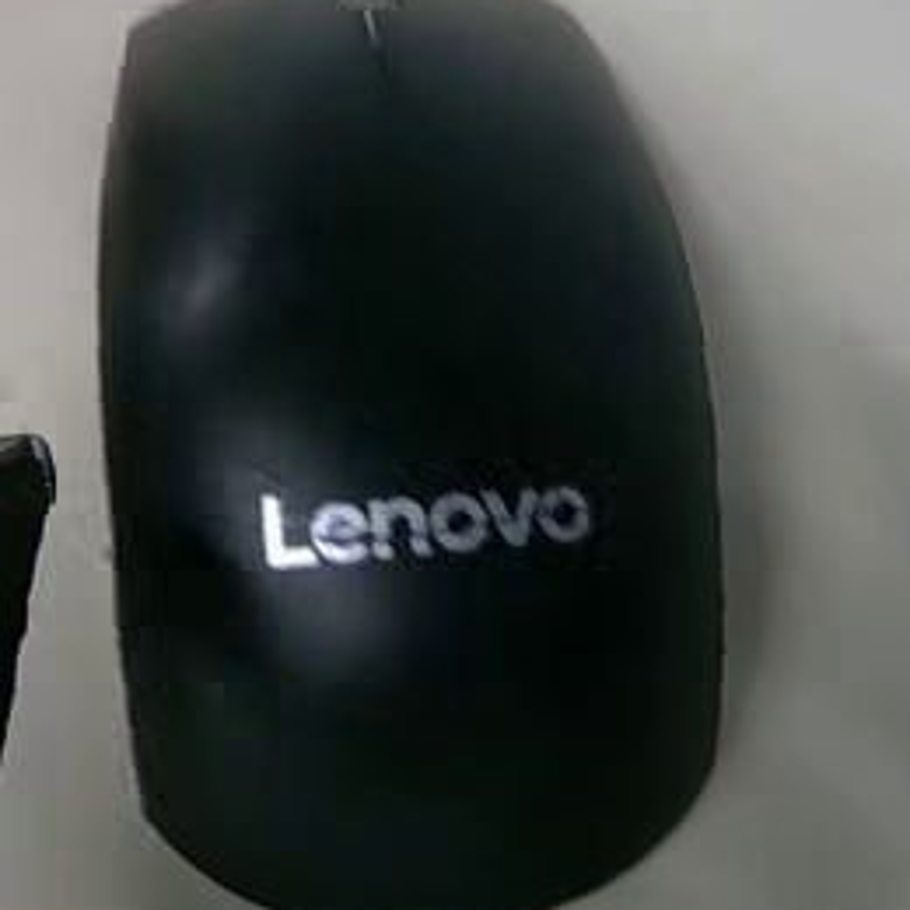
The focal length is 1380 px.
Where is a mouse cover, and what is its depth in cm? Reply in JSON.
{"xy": [411, 579], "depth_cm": 10.5}
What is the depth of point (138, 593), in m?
0.11
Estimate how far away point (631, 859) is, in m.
0.11
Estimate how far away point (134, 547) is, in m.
0.11
